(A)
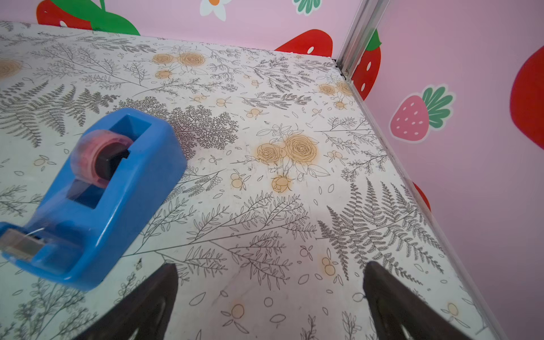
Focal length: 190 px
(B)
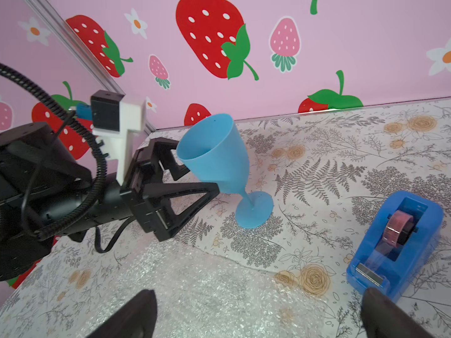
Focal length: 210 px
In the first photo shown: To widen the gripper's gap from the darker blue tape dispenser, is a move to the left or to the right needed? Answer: right
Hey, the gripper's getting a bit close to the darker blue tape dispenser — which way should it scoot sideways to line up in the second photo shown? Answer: right
